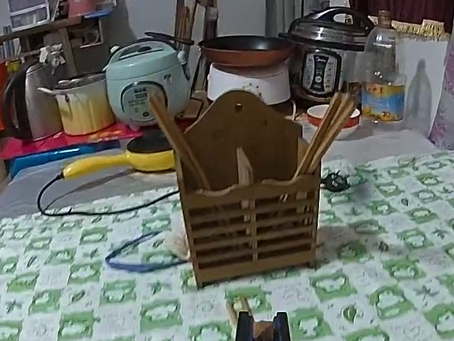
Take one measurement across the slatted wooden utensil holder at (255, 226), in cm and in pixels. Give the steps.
Physical size ~ 20.3 cm
Edge pixels: (232, 91), (264, 272)
Size in the image = sqrt((264 - 232)**2 + (272 - 91)**2) = 184 px
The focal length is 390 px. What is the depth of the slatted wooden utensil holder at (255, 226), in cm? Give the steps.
Distance = focal length * physical size / size in the image = 390 * 20.3 / 184 = 43.0 cm
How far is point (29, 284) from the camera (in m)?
0.429
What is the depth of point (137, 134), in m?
0.946
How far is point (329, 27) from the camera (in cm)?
95.2
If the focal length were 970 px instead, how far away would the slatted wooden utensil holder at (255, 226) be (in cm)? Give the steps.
Distance = focal length * physical size / size in the image = 970 * 20.3 / 184 = 107.0 cm
